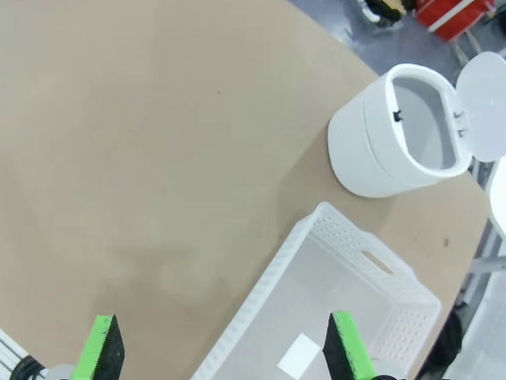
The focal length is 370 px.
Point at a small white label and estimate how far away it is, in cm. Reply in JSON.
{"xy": [303, 351], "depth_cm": 42.6}
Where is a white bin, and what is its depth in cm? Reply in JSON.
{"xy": [435, 136], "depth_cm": 42.5}
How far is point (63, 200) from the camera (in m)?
0.38
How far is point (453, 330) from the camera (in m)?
1.38
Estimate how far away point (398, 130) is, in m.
0.34
